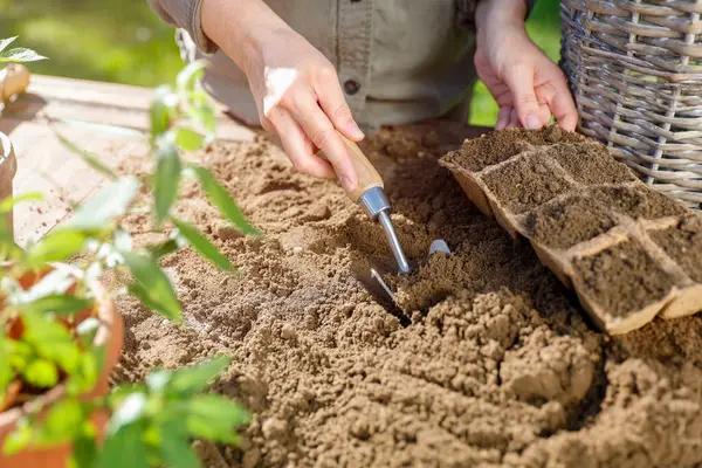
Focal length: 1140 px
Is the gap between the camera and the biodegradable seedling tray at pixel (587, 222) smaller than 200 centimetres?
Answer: yes
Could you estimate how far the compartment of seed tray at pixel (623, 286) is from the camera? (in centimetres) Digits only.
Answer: 64.9
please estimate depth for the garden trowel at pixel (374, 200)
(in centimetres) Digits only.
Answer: 75.8
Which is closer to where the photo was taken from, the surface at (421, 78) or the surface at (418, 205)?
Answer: surface at (418, 205)
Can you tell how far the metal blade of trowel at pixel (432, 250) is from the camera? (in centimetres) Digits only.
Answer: 74.9
